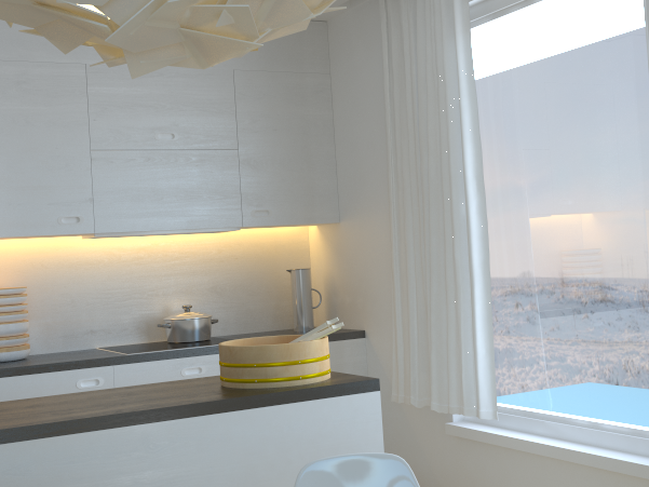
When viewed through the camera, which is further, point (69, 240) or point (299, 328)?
point (299, 328)

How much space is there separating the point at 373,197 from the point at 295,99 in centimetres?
73

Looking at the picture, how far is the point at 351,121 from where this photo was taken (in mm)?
5240

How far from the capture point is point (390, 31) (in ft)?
15.6

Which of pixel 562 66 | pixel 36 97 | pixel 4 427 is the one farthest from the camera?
pixel 36 97

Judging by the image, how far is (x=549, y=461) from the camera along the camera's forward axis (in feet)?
13.0

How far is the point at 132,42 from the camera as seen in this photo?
1.02 m

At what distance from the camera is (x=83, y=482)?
8.78 feet

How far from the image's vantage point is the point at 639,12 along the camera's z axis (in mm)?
3544

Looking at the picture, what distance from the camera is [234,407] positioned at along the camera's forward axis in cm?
290

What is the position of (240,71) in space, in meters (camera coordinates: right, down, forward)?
(-0.46, -0.93, 5.15)

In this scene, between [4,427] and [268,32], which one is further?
[4,427]

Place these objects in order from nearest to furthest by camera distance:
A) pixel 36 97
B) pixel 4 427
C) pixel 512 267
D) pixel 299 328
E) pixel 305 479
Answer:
1. pixel 305 479
2. pixel 4 427
3. pixel 512 267
4. pixel 36 97
5. pixel 299 328

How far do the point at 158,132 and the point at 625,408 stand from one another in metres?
2.64

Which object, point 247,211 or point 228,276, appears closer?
point 247,211

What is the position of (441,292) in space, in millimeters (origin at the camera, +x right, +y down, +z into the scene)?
(535, 222, 4403)

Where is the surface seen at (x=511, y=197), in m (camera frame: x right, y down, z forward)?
(0.83, -0.21, 4.24)

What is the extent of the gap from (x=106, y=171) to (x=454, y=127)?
175 cm

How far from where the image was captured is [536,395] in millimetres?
4162

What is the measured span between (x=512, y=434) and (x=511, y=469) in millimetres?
159

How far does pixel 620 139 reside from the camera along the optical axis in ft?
12.0

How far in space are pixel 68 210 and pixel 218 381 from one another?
1740 mm

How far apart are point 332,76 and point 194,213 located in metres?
1.15
